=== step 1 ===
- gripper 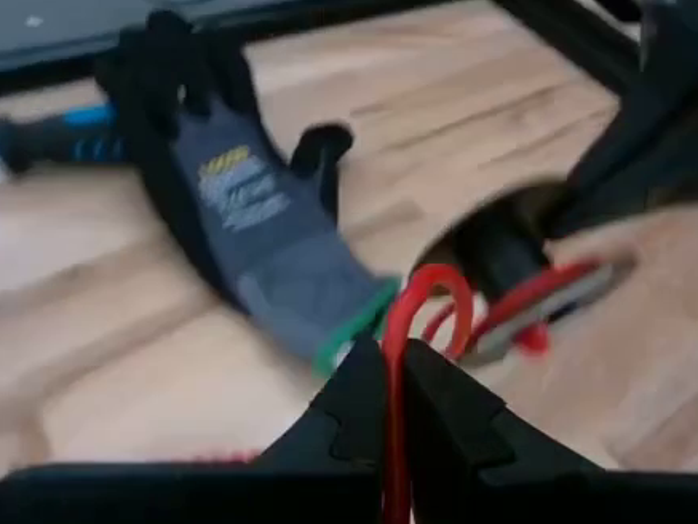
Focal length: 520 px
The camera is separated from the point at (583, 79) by 0.510 m.
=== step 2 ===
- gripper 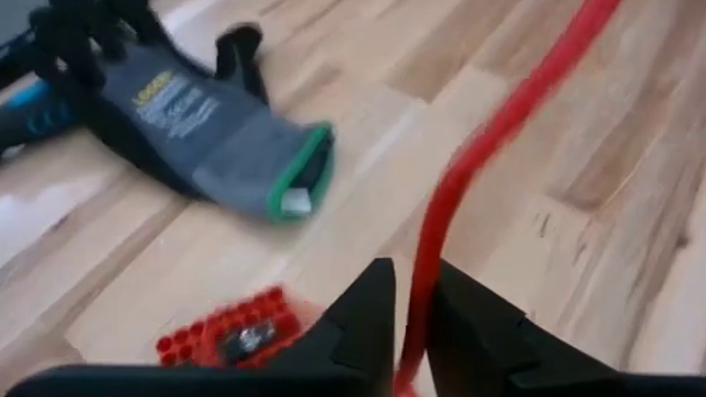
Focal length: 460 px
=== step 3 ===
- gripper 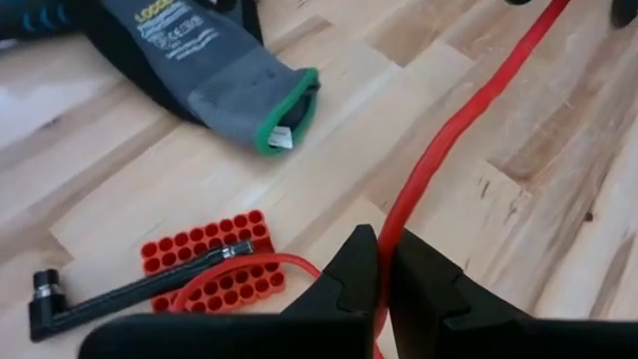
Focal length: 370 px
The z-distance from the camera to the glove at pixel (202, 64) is 0.259 m.
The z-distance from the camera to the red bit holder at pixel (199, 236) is 0.209 m.
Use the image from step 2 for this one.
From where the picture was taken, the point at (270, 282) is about 0.244 m away.
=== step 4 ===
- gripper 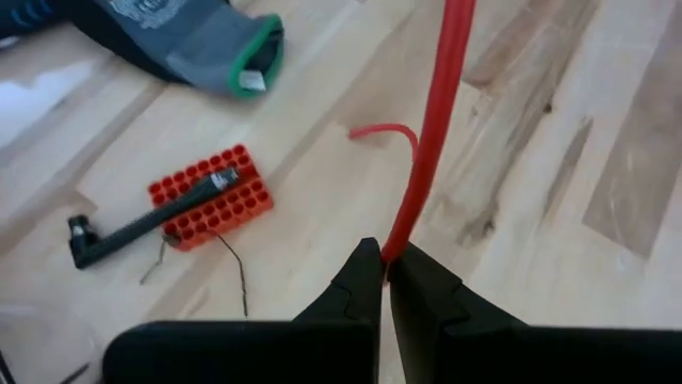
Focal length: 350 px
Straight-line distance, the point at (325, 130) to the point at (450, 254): 0.118 m.
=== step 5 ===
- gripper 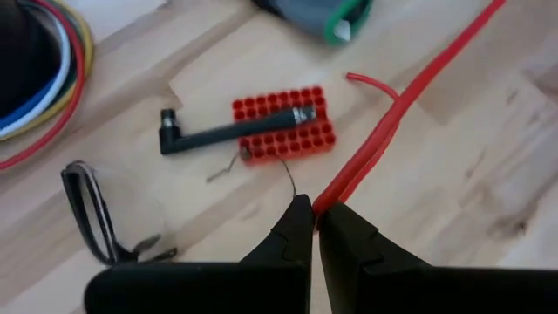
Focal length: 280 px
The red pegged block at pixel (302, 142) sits 0.188 m from the camera.
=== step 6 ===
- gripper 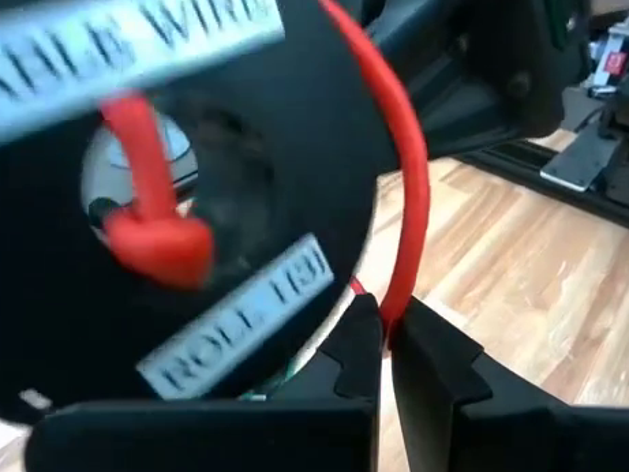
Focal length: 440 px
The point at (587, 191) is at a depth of 0.468 m.
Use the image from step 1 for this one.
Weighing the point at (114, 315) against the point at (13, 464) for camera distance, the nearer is the point at (13, 464).
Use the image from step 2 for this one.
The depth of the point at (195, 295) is 0.241 m.
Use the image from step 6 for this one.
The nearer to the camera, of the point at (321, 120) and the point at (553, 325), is the point at (321, 120).
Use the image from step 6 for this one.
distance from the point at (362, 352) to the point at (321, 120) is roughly 0.038 m
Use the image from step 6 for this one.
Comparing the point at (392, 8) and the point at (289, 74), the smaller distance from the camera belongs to the point at (289, 74).
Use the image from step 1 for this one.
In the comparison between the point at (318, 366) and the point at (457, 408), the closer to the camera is the point at (457, 408).
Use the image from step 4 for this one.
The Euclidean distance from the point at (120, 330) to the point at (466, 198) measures 0.222 m.
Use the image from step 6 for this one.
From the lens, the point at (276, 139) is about 0.064 m away.
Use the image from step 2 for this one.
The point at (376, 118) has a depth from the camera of 0.310 m.
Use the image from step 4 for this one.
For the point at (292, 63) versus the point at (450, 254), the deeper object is the point at (292, 63).
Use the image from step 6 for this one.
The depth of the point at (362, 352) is 0.072 m.
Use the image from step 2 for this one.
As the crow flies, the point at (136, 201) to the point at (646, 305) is 0.290 m.
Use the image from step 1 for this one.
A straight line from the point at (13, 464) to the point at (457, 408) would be 0.209 m long.
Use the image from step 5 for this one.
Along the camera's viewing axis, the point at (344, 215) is 0.083 m out.
